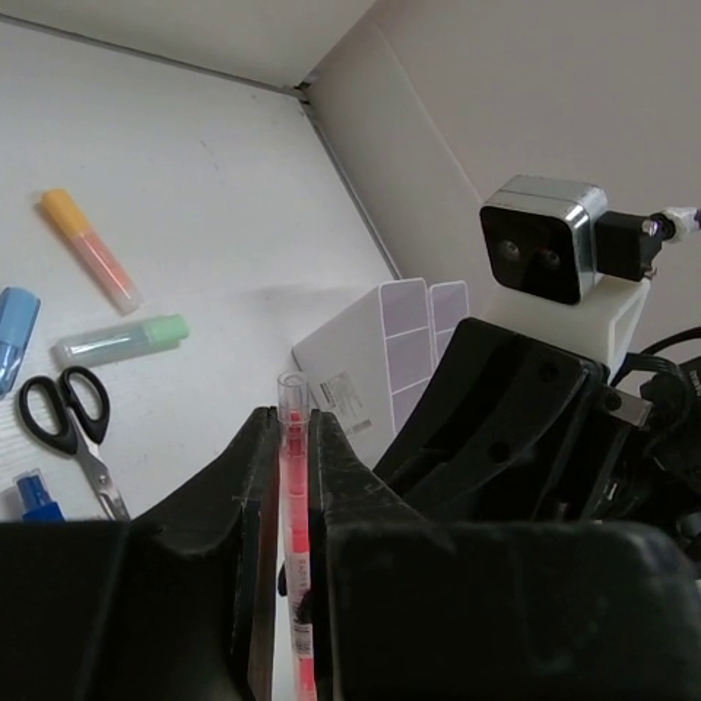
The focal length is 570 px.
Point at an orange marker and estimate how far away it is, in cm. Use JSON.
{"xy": [59, 205], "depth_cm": 46.9}
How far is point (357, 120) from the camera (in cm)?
91.5
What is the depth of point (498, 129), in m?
0.791
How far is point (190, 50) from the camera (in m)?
0.711
